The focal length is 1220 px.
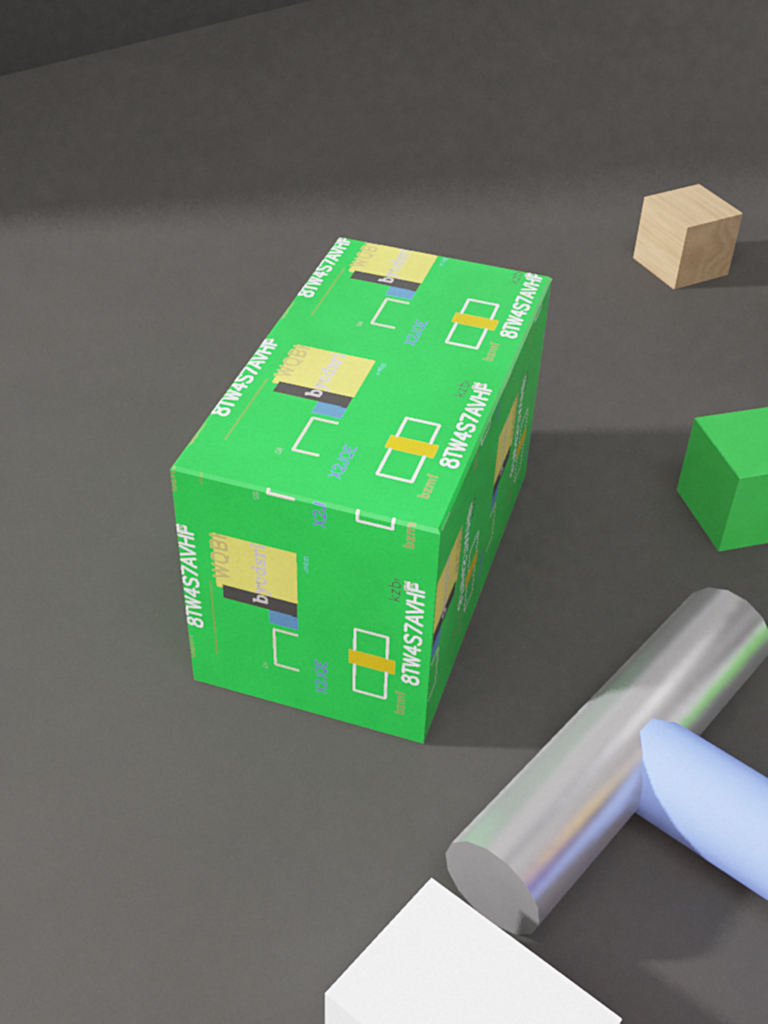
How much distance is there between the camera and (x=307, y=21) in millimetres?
724

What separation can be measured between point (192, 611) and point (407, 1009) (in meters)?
0.12

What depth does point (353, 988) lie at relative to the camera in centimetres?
25.0

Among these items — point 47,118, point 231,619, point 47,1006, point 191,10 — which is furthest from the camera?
point 191,10

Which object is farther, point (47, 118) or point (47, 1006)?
point (47, 118)

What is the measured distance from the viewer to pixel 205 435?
0.30m

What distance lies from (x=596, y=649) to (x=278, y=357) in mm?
125

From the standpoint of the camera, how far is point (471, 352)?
32.9cm

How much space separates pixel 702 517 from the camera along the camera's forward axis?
0.39 meters

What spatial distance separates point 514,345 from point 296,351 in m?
0.06

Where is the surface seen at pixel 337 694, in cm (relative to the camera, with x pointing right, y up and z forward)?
(-1.2, -4.9, 32.4)

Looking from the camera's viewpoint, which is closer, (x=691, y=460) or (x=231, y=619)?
(x=231, y=619)

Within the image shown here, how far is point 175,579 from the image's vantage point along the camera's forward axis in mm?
371

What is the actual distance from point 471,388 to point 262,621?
0.08 m

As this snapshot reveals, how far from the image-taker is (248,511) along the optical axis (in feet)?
0.95

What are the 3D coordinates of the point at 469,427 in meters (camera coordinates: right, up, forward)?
(0.021, 0.021, 0.304)

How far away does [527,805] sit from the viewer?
0.924 feet

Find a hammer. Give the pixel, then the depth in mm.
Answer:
(630, 772), 294 mm
